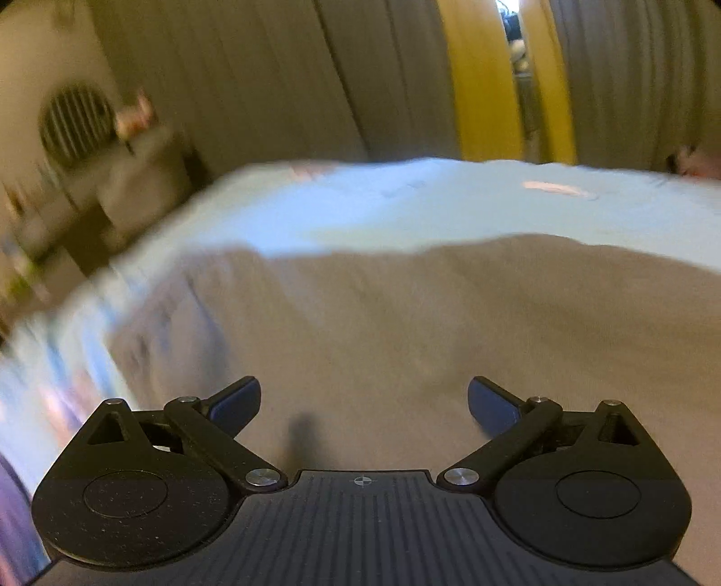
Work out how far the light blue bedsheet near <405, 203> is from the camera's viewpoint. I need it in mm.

382 millimetres

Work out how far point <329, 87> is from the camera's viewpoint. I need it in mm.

1001 millimetres

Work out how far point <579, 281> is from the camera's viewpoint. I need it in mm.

168 millimetres

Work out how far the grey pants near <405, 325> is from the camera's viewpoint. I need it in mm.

204 millimetres

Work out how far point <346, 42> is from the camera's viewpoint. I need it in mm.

863 millimetres

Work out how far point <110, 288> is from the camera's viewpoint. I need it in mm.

434 millimetres

